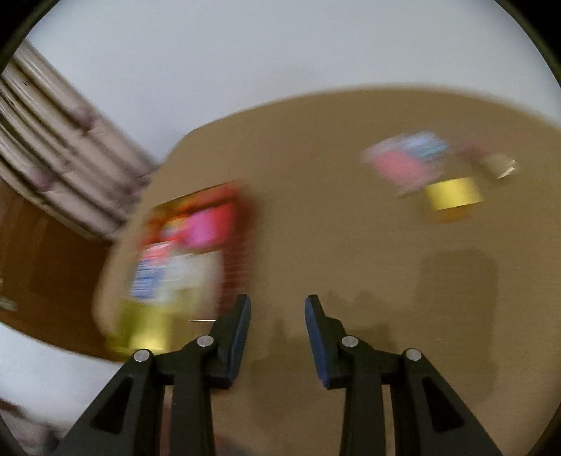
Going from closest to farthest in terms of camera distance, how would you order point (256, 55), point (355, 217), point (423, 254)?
point (423, 254), point (355, 217), point (256, 55)

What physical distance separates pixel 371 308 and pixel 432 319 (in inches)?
2.18

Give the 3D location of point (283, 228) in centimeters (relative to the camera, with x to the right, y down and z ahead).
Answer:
(1.0, -1.0, 24.0)

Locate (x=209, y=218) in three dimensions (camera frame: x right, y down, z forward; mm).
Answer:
(-81, -24, 260)

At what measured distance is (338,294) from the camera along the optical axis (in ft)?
0.588

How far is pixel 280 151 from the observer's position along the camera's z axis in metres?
0.311

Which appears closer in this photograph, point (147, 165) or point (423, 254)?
point (423, 254)

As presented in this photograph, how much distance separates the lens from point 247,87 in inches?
16.39

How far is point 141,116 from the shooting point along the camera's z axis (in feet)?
1.822

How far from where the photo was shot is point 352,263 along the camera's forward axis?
0.187m

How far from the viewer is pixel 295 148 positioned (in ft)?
0.974

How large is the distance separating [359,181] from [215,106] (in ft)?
1.523

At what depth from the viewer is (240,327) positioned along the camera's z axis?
0.092 metres

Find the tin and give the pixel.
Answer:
(182,252)

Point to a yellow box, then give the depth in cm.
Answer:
(452, 193), 15.8 cm

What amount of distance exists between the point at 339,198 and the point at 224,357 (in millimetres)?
198

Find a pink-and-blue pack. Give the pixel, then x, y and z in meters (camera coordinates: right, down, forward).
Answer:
(404, 157), at (0.151, -0.094, 0.208)

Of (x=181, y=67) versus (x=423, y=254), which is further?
(x=181, y=67)

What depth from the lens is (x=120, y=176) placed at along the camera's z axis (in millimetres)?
706

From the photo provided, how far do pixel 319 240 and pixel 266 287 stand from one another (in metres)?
0.071
